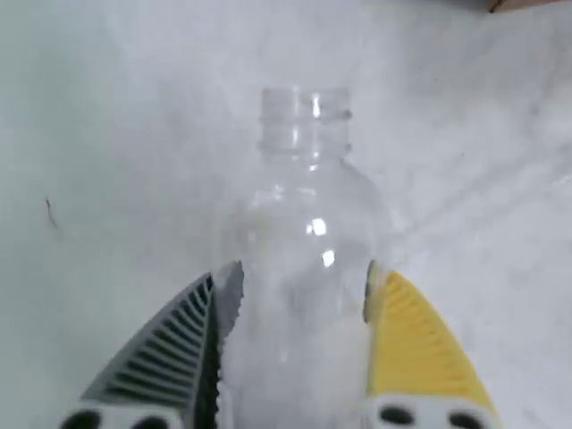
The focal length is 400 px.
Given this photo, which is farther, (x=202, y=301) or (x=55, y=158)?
(x=55, y=158)

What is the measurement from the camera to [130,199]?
0.20 m

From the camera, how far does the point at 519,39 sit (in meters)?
0.15

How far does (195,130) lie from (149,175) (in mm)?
32

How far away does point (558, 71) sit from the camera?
0.505 ft

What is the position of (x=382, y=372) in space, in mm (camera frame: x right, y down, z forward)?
(20, 34, 87)

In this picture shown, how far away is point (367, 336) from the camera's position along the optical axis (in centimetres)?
10.2

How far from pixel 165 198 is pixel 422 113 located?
4.78 inches

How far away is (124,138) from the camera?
19.2 cm

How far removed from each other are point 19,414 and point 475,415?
0.26 m

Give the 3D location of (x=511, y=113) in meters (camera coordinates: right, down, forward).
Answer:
(0.088, -0.040, 0.159)

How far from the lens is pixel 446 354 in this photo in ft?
0.30

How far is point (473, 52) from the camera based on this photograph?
0.16 metres

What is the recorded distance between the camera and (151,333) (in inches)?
3.78

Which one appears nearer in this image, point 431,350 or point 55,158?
point 431,350

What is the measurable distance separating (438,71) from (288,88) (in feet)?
0.20
